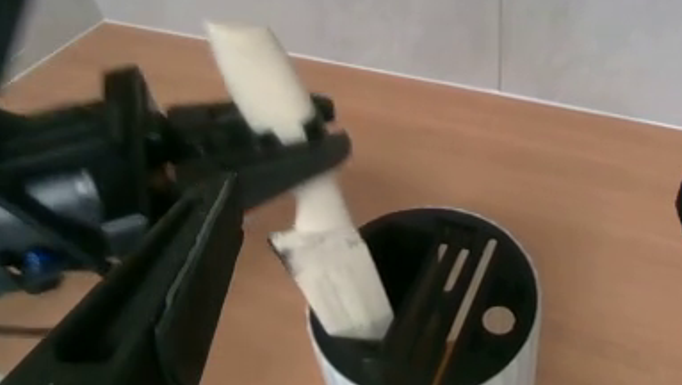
Query: For my depth test, please say which of the black slotted insert at (451, 302) and the spot at (31, 163) is the farther object.
Result: The black slotted insert at (451, 302).
Query: Can you estimate how far the spot at (371, 155) is from the spot at (649, 346)? No need to be exact. Don't use digits.
Result: Forty-three centimetres.
Query: camera to the spot at (250, 360) distance pls
No need to be exact. Don't use digits.
Result: Sixty centimetres.
Query: How far is the spot at (371, 155) from where the picture was taken? No need to be exact. Don't use digits.
Result: Eighty centimetres.
Query: depth of the spot at (649, 346)
No need to be exact. Don't use digits.
Result: Fifty-two centimetres.
Query: Give me the depth of the spot at (611, 13). No need to be exact. Don't use digits.
Result: Sixty-four centimetres.
Query: Please tell me the depth of the spot at (412, 138) as seen from the camera. No need to be exact. Don't use digits.
Result: Eighty centimetres.
